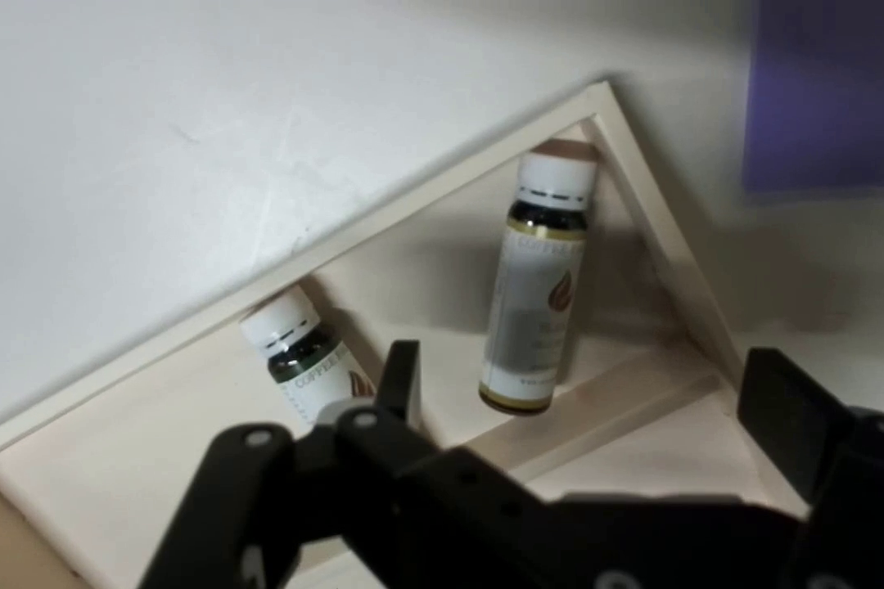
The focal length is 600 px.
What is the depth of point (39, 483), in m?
0.216
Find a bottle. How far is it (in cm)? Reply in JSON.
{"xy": [314, 366], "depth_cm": 18.5}
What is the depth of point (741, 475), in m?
0.207
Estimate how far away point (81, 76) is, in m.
0.179
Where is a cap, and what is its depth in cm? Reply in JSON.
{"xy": [277, 324], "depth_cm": 18.3}
